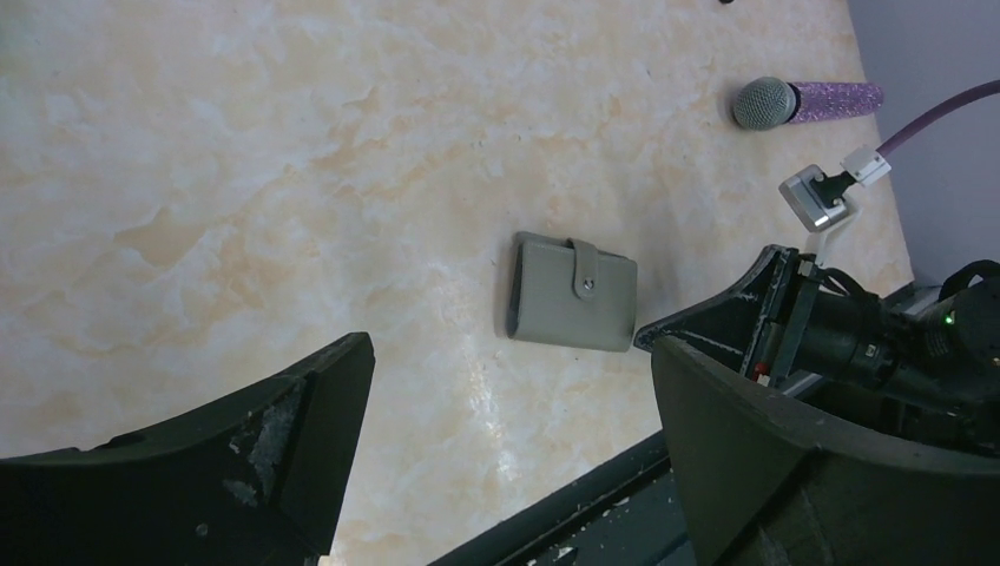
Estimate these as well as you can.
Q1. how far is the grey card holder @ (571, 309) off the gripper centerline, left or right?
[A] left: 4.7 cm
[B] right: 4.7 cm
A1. [B] right: 4.7 cm

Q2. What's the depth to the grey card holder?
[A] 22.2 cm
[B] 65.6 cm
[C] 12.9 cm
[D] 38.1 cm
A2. [D] 38.1 cm

